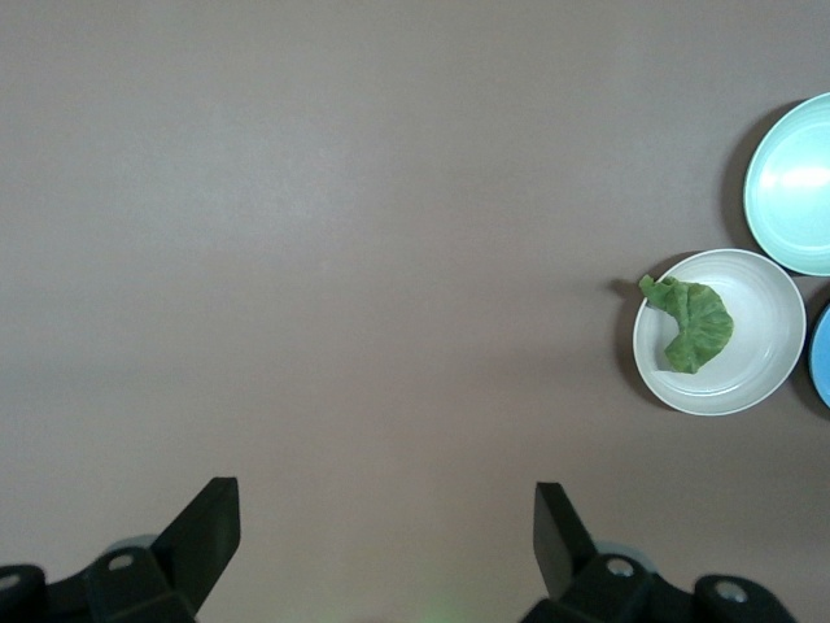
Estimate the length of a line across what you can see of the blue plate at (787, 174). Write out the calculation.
True size ≈ 16.4 cm
Edges: (787, 114), (787, 266)
Size in the image = 266 - 114 = 152 px
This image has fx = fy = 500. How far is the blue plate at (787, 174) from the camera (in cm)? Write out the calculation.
Distance = focal length * true size / size in the image = 500 * 16.4 / 152 = 53.9 cm
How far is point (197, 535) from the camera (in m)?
0.123
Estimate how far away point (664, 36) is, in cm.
54.5
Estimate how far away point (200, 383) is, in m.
0.626
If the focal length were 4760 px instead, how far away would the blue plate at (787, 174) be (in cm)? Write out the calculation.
Distance = focal length * true size / size in the image = 4760 * 16.4 / 152 = 513.6 cm
